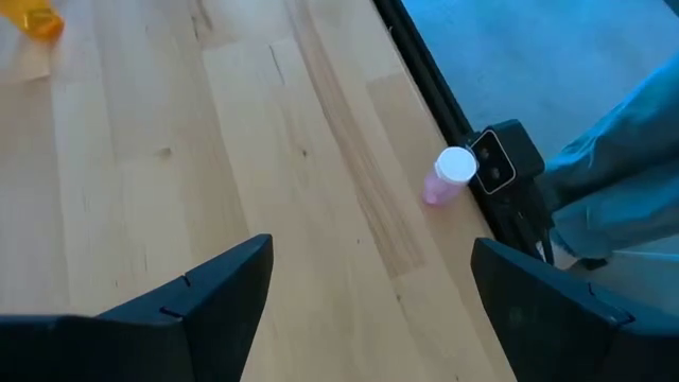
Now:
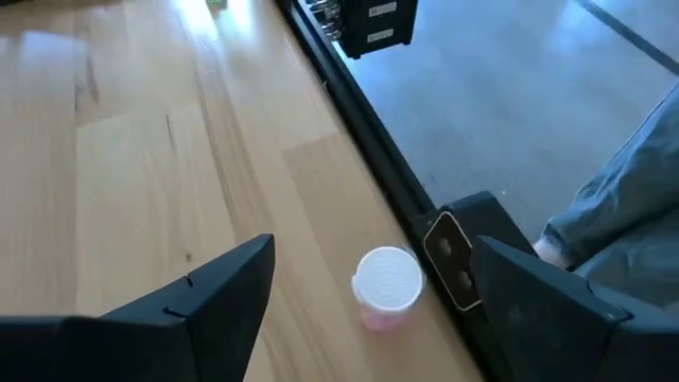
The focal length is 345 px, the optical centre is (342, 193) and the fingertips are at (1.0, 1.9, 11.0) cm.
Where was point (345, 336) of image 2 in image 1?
[412, 206]
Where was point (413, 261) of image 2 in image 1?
[470, 155]
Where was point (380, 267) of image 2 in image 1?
[451, 157]
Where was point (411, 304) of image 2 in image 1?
[467, 179]
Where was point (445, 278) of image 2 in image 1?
[479, 174]
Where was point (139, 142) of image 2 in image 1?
[253, 66]
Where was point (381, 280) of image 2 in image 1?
[452, 164]
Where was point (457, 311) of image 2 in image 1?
[485, 195]
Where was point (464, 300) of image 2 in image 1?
[490, 187]
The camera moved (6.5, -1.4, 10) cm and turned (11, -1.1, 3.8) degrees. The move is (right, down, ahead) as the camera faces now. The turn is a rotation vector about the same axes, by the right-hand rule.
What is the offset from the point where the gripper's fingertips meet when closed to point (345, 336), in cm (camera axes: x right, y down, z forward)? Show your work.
In image 1: (412, 206)
Lens distortion: small
Corrected for the turn = (412, 206) rotated by (-11, 1.1, -3.8) degrees = (424, 269)
Shift in x = 424 - 345 = 79 px
Pixels from centre = 424 - 342 = 82 px
Depth = (focal length · move right - pixels from centre · move ahead) / shift = (345 · 6.5 - 82 · 10) / 79 = (2242.5 - 820) / 79 = 1422.5 / 79 = 18.0 cm
Right of the camera = (x - centre x) · depth / focal length = (345 - 342) · 18.0 / 345 = 0.2 cm
Down from the camera = (y - centre y) · depth / focal length = (336 - 193) · 18.0 / 345 = 7.5 cm
Offset = (right, down, depth) - fingertips = (0.2, 7.5, 18.0) - (1.0, 1.9, 11.0) = (-0.8, 5.6, 7.0) cm
Between the fingers? no
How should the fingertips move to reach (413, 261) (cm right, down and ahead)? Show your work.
In image 1: (470, 155)
Lens distortion: small
Corrected for the turn = (470, 155) rotated by (-11, 1.1, -3.8) degrees = (476, 213)
Shift in x = 476 - 413 = 63 px
Pixels from centre = 476 - 342 = 134 px
Depth = (focal length · move right - pixels from centre · move ahead) / shift = (345 · 6.5 - 134 · 10) / 63 = (2242.5 - 1340) / 63 = 902.5 / 63 = 14.3 cm
Right of the camera = (x - centre x) · depth / focal length = (413 - 342) · 14.3 / 345 = 2.9 cm
Down from the camera = (y - centre y) · depth / focal length = (261 - 193) · 14.3 / 345 = 2.8 cm
Offset = (right, down, depth) - fingertips = (2.9, 2.8, 14.3) - (1.0, 1.9, 11.0) = (1.9, 0.9, 3.3) cm
Between the fingers? no
